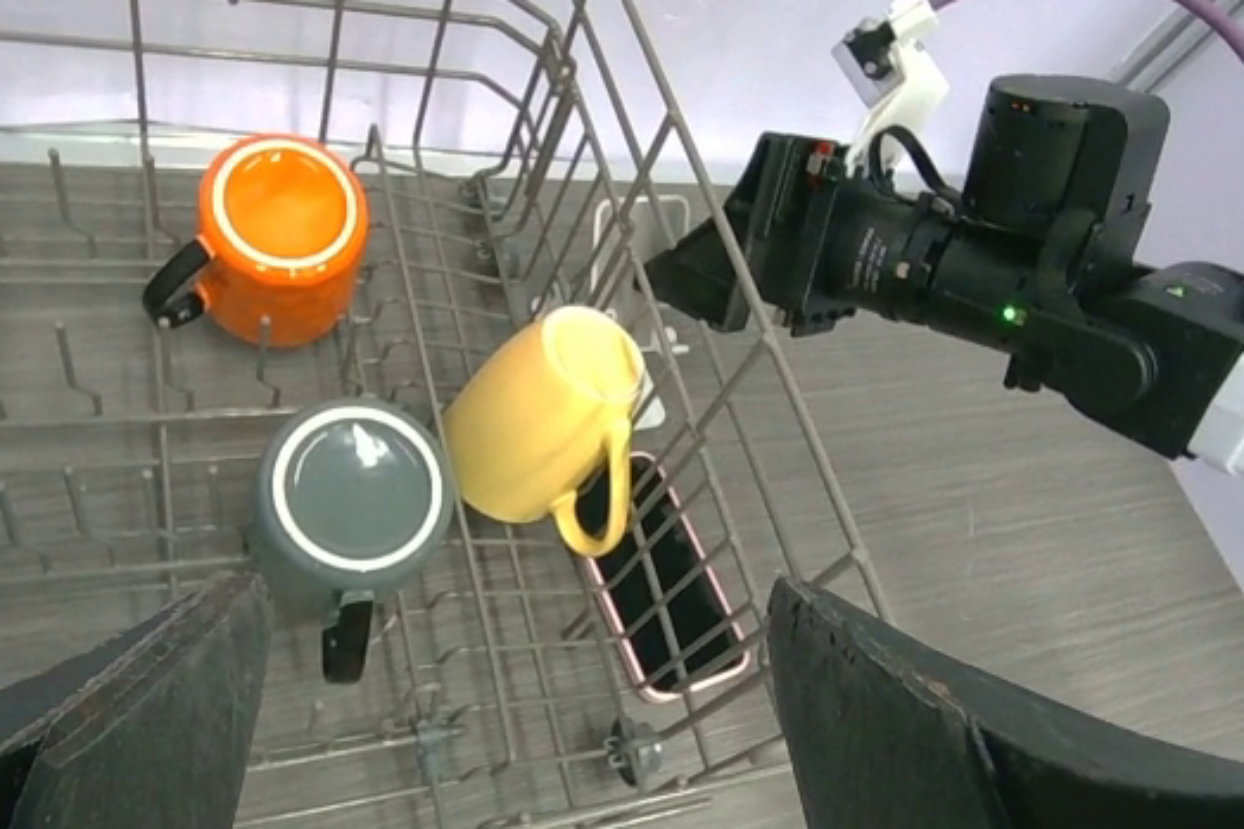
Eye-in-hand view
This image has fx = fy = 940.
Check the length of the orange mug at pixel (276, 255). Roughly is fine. 111 mm
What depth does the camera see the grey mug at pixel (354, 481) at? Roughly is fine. 393 mm
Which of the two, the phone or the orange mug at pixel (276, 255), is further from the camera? the phone
